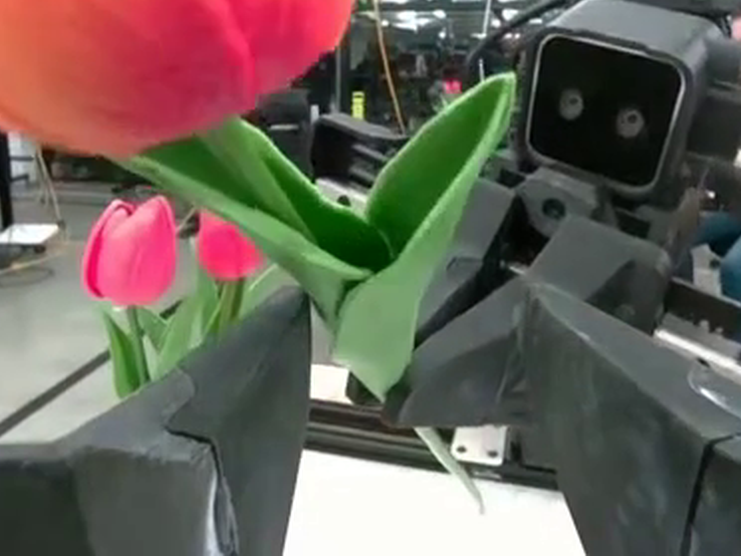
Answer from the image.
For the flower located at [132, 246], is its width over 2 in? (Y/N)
N.

